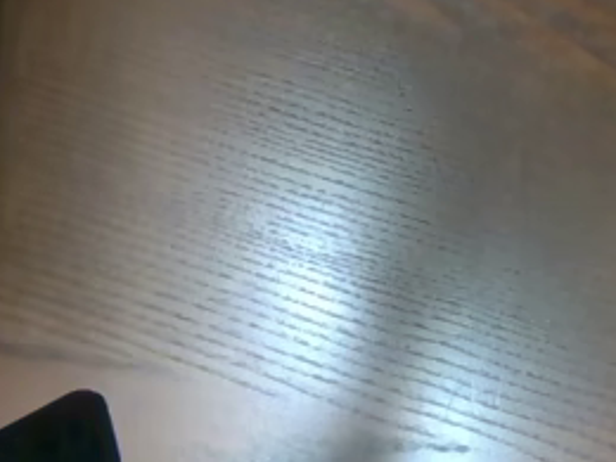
Camera-to-pixel (439, 17) range?
A) 203 mm B) 144 mm C) 286 mm D) 102 mm
Answer:
C
What's the z-distance of pixel (387, 209) from the camera?
A) 206 mm B) 319 mm C) 494 mm
Answer:
B
Camera distance of pixel (122, 252)?
A) 343 mm B) 548 mm C) 875 mm D) 1397 mm
Answer:
A
